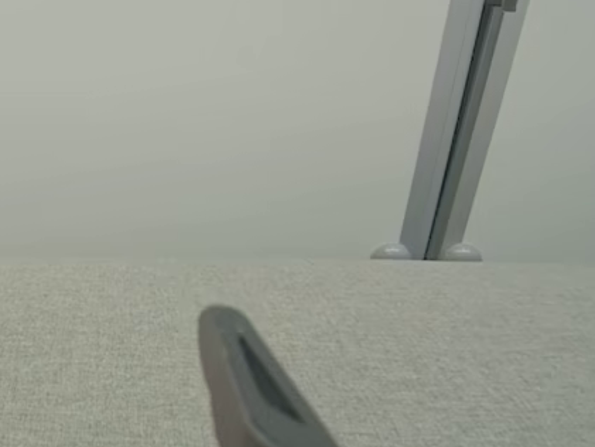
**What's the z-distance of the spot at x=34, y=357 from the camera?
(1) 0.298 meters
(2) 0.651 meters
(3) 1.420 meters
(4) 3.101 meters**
(1)

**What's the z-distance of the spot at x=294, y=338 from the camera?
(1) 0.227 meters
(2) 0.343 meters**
(2)

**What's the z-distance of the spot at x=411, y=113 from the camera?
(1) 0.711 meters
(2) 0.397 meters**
(1)

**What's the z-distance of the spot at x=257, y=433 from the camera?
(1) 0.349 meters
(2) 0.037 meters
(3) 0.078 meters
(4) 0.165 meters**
(3)

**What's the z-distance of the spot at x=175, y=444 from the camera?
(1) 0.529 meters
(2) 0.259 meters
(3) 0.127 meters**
(2)

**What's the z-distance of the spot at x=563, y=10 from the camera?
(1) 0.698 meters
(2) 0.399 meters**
(1)

